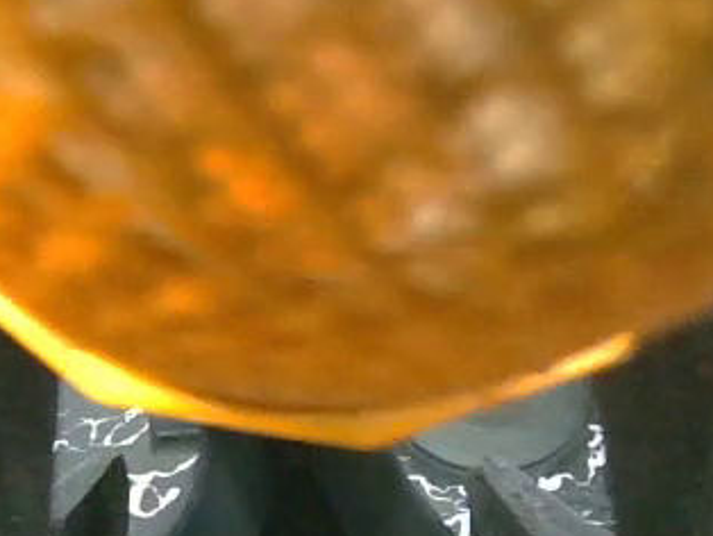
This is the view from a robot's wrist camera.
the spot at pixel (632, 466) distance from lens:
69 millimetres
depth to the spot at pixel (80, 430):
500 millimetres
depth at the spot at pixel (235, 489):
117 millimetres
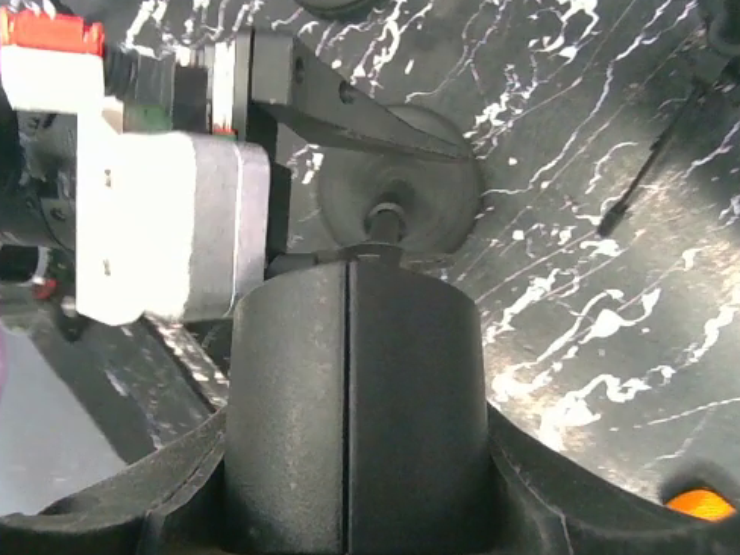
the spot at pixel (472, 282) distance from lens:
414 millimetres
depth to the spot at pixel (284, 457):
86 millimetres
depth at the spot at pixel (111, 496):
76 millimetres
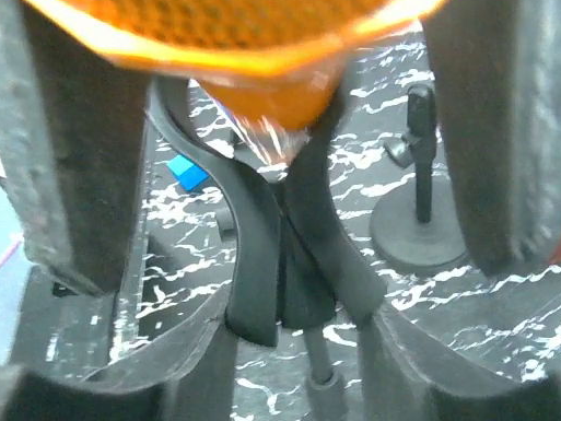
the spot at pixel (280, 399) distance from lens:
391 millimetres
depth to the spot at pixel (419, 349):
83 millimetres
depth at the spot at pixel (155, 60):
44 millimetres
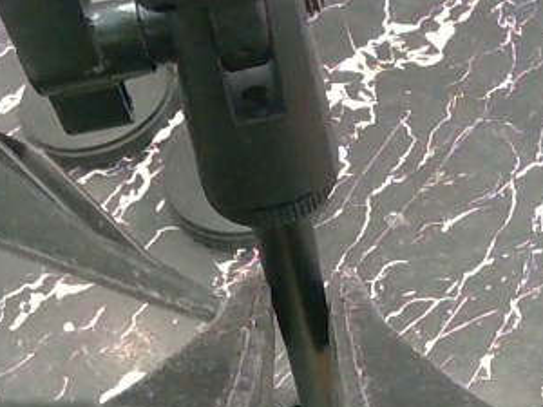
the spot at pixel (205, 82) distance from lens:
95 millimetres
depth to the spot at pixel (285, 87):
96 millimetres
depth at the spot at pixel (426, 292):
403 millimetres
